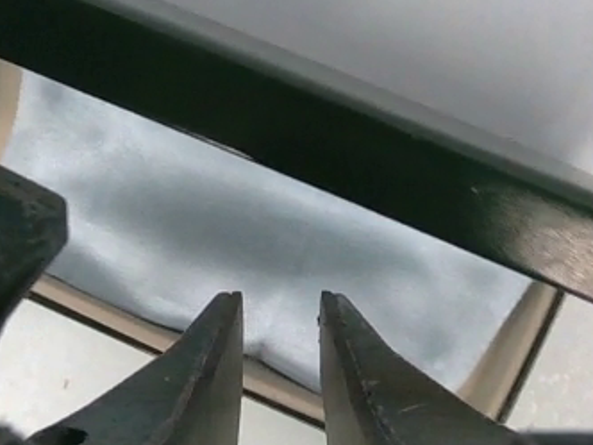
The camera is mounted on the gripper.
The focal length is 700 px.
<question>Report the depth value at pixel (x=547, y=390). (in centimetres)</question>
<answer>18.3 centimetres.</answer>
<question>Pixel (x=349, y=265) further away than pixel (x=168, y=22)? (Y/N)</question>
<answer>Y.</answer>
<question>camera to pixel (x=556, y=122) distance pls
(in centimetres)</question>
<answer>17.6 centimetres.</answer>
